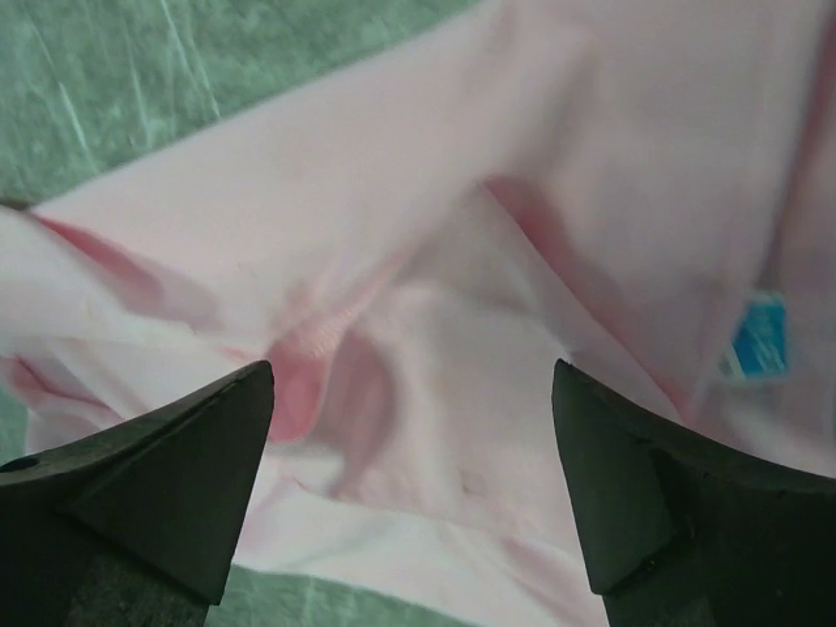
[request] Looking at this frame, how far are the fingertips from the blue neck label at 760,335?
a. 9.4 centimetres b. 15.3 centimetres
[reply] a
